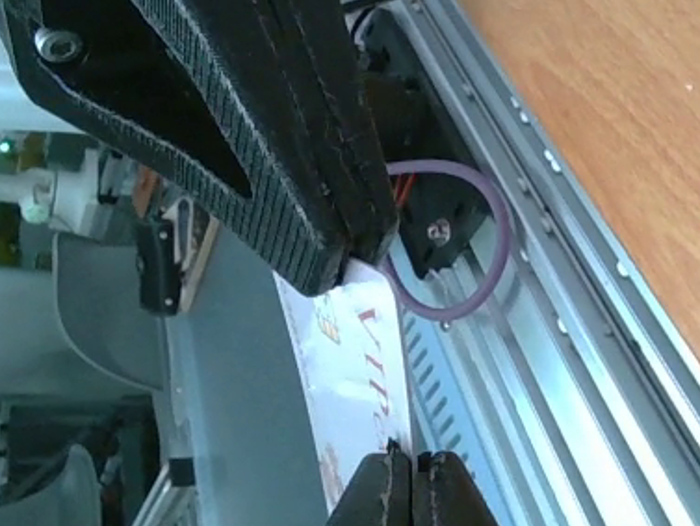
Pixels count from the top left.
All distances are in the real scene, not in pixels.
I'd like to know the distance between point (517,49) and point (45,342). Round it. Answer: 331 centimeters
please estimate depth for point (604,99)
Round it. Answer: 32 centimeters
Need the farther of point (563,389) and point (301,49) from the camera. Answer: point (563,389)
How far does the camera sit from point (617,227)? Round it. Answer: 31 centimeters
Please tell me whether point (517,49) or point (247,445) is farther from the camera. Answer: point (247,445)
Give me the depth of point (45,342). Round it. Answer: 333 centimeters
What is the distance between point (604,99) and point (563,389), measured point to point? Round it. Answer: 13 centimeters
